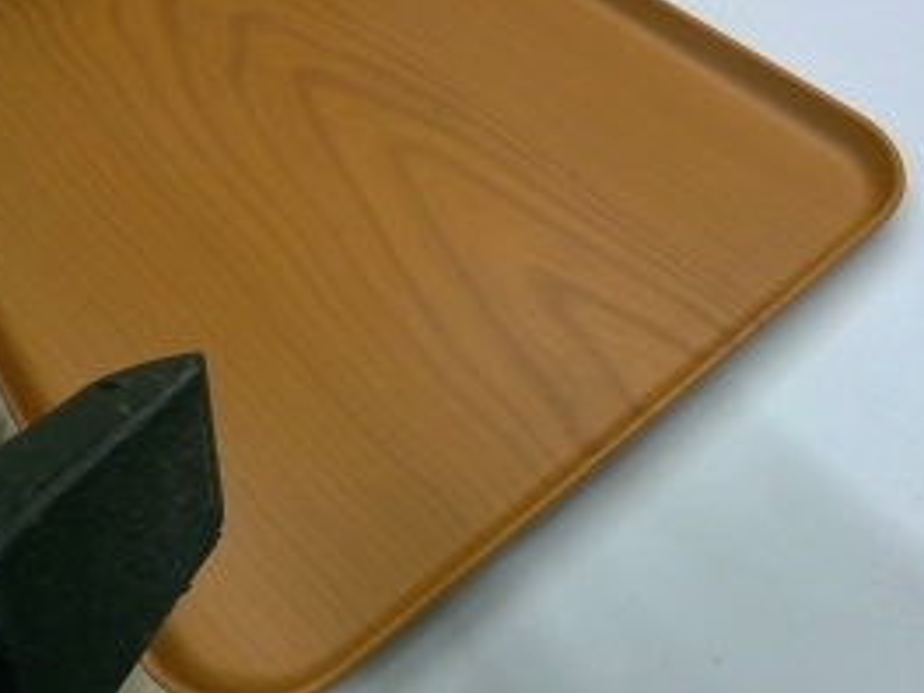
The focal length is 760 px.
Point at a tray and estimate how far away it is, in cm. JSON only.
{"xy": [344, 148], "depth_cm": 27.5}
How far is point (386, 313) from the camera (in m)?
0.233
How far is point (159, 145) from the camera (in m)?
0.282
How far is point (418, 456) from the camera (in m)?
0.207
